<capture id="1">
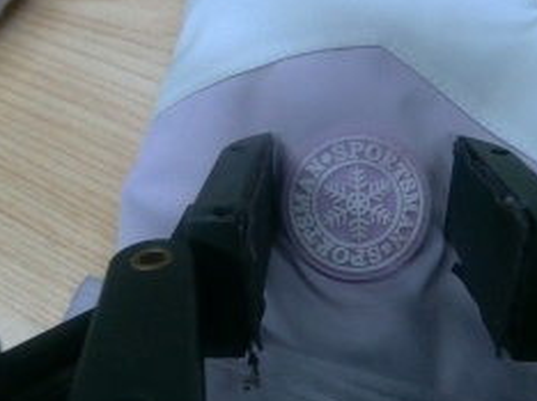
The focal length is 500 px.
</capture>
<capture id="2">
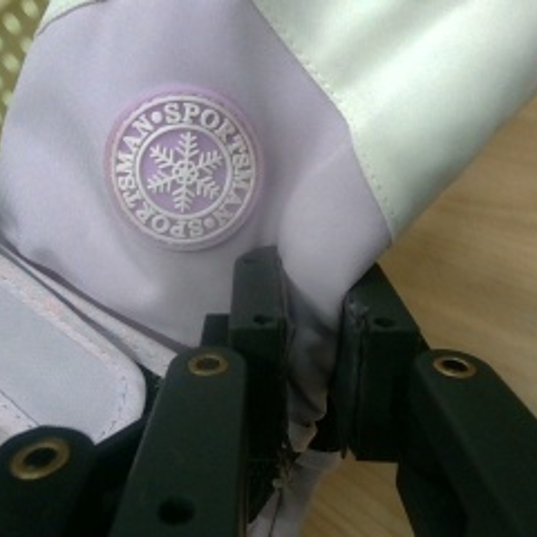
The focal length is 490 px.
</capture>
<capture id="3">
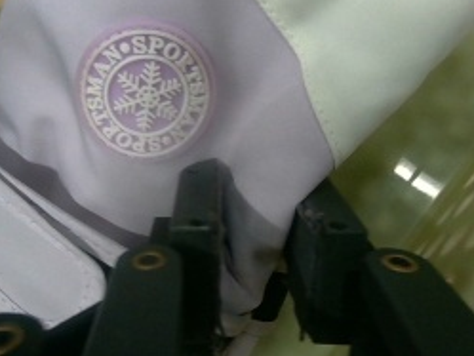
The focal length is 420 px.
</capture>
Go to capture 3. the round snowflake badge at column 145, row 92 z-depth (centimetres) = 8.8
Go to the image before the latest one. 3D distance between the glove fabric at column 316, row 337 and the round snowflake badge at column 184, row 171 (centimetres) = 4.0
